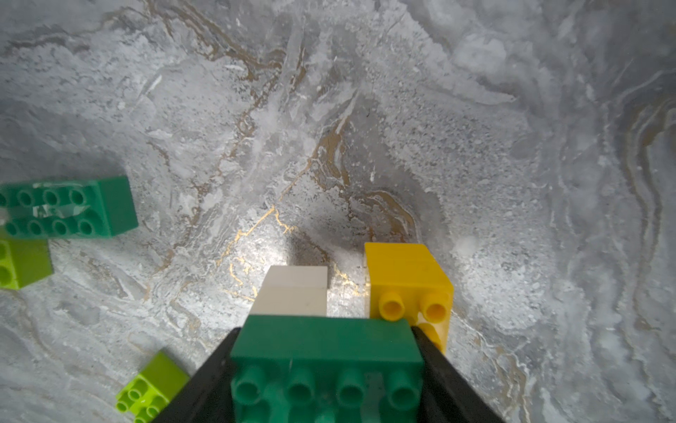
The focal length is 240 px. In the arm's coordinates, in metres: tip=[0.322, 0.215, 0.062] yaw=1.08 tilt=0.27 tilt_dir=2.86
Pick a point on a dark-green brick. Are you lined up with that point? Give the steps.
Dark-green brick: pixel (326, 351)
Going straight down, the gripper lands at: (334, 275)
Error right in the image ≈ 0.000 m
Error up in the image ≈ 0.013 m, after correcting for the viewing angle (in raw pixels, the point is below the landing spot)
Image right, in the arm's axes = (cos(yaw), sin(yaw)) = (cos(1.08), sin(1.08)) = (0.471, 0.882)
Image up, in the arm's axes = (-sin(yaw), cos(yaw)) = (-0.882, 0.471)
Move = error right × image right + error up × image up = 0.000 × (0.471, 0.882) + 0.013 × (-0.882, 0.471) = (-0.011, 0.006) m
New position = tip + move = (0.322, 0.215) + (-0.011, 0.006) = (0.311, 0.221) m
Length of the move = √((-0.011)² + 0.006²) = 0.013 m
Lined up (within 0.02 m)? 0.013 < 0.02, so yes
